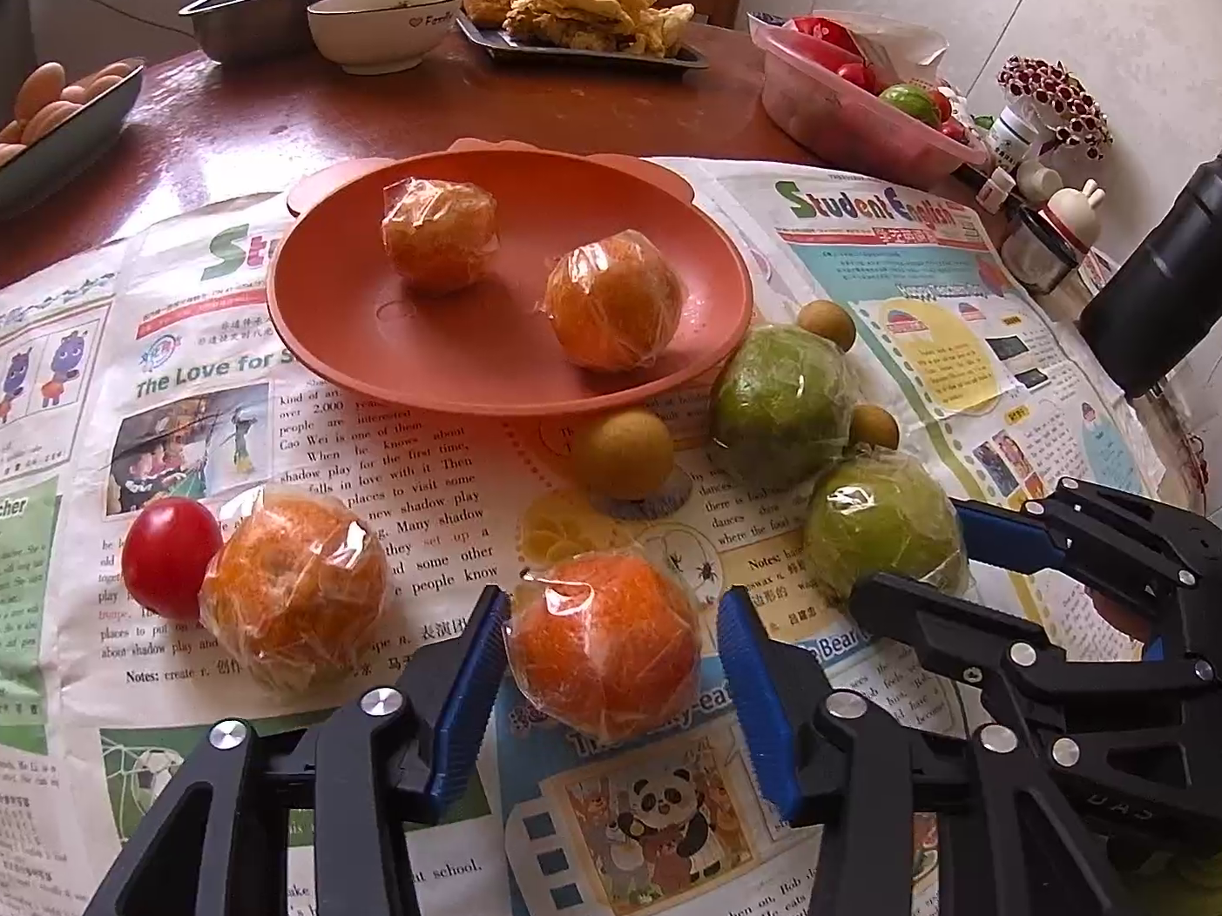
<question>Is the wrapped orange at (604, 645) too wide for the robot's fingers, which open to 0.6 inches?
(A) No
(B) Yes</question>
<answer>(B) Yes</answer>
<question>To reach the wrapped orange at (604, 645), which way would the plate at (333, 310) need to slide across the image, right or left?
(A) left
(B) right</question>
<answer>(B) right</answer>
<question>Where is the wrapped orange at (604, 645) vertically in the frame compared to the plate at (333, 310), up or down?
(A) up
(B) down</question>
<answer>(B) down</answer>
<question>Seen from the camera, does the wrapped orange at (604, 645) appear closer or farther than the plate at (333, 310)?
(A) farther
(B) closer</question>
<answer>(B) closer</answer>
